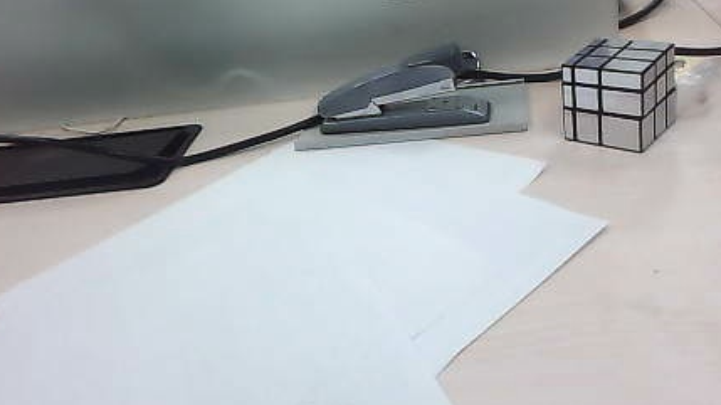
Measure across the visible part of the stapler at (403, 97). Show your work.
True size ≈ 5.1 cm
Edges: (401, 63), (405, 128)
Apparent size = √((405 − 401)² + (128 − 63)²) = 65 px
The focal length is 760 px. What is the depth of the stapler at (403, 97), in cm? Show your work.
Depth = focal length × true size ÷ apparent size = 760 × 5.1 ÷ 65 = 59.6 cm
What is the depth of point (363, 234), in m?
0.47
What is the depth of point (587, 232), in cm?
43.3
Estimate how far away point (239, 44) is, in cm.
69.3
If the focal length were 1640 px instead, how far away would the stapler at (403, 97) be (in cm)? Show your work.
Depth = focal length × true size ÷ apparent size = 1640 × 5.1 ÷ 65 = 128.7 cm
